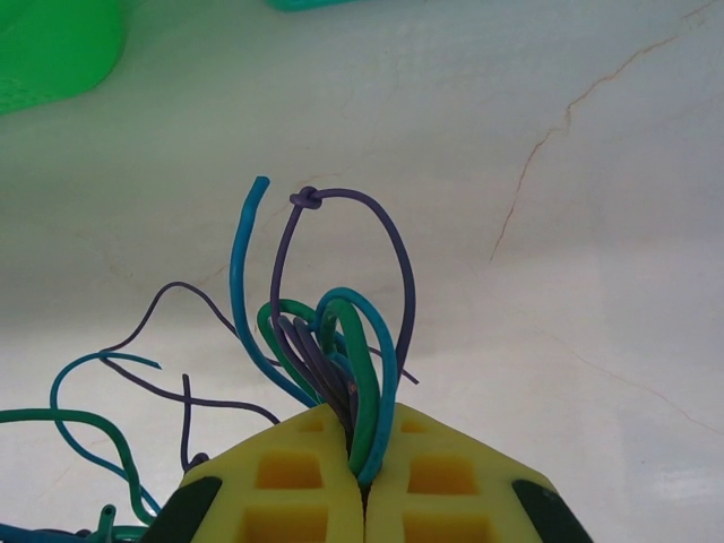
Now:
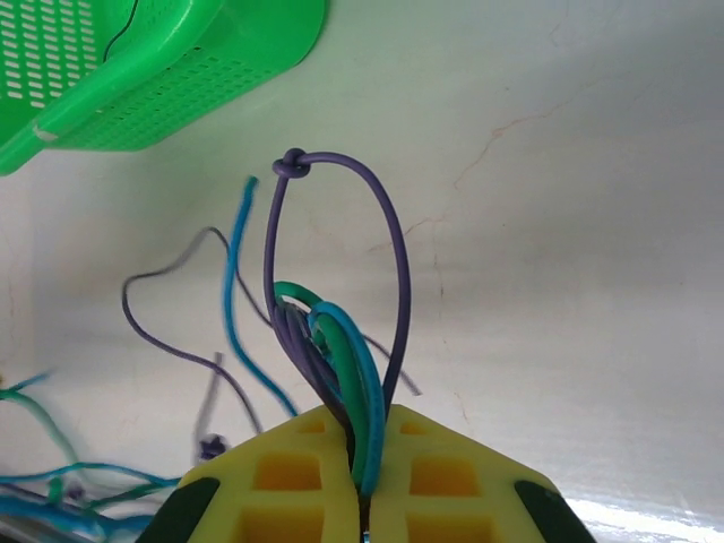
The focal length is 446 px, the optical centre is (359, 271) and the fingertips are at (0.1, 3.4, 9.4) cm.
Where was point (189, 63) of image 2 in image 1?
out of view
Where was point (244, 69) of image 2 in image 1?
[19, 89]
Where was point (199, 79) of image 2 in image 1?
out of view
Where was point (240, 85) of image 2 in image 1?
[9, 103]
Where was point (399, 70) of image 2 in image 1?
[204, 118]
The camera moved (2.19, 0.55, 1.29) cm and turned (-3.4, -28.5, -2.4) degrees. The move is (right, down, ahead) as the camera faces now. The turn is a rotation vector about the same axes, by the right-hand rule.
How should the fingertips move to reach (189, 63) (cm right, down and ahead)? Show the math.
In image 1: out of view, so can't triangulate
Depth by eye ≈ 21.0 cm
Right of the camera = (x - centre x) · depth / focal length = (189 - 359) · 21.0 / 446 = -8.0 cm
Down from the camera = (y - centre y) · depth / focal length = (63 - 271) · 21.0 / 446 = -9.8 cm
From the fingertips = (right, down, depth) - fingertips = (-8.0, -9.8, 21.0) - (0.1, 3.4, 9.4) = (-8.1, -13.2, 11.6) cm
Between the fingers? no
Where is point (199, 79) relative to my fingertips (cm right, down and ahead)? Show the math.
In image 1: out of view, so can't triangulate
Depth by eye ≈ 22.9 cm
Right of the camera = (x - centre x) · depth / focal length = (199 - 359) · 22.9 / 446 = -8.2 cm
Down from the camera = (y - centre y) · depth / focal length = (79 - 271) · 22.9 / 446 = -9.9 cm
From the fingertips = (right, down, depth) - fingertips = (-8.2, -9.9, 22.9) - (0.1, 3.4, 9.4) = (-8.3, -13.3, 13.5) cm
Between the fingers? no
